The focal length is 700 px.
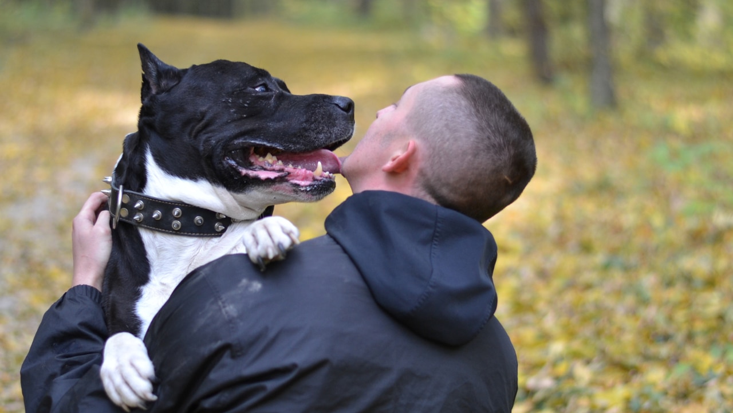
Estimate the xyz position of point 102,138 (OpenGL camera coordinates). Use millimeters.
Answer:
(-4326, 1106, -11484)

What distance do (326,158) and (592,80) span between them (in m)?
9.98

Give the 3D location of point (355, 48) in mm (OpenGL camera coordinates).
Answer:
(-388, 5791, -25703)

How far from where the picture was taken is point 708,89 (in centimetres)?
1241

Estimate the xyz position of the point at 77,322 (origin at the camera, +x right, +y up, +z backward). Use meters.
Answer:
(-0.87, -0.35, -2.11)

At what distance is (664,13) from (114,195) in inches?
636

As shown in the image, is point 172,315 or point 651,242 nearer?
point 172,315

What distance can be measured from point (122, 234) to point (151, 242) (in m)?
0.13

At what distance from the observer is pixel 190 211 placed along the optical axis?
2.51 m

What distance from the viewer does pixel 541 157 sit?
951cm

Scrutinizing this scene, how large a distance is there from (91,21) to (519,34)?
49.9ft

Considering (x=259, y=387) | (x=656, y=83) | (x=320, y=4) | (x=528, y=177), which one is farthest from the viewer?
(x=320, y=4)

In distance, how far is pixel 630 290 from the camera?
5.23 meters

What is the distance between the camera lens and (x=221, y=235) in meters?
2.54

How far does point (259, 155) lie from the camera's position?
9.29 ft

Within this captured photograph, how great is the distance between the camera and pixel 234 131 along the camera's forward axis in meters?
2.67

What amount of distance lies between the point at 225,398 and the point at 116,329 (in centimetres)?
88

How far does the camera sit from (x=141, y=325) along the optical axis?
2367mm

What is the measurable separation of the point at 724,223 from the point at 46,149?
30.6 ft

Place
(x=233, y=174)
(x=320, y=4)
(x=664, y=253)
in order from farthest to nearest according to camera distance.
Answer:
(x=320, y=4)
(x=664, y=253)
(x=233, y=174)

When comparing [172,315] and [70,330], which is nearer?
[172,315]

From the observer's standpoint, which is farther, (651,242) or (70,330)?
(651,242)

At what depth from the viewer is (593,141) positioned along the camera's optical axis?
32.7 ft
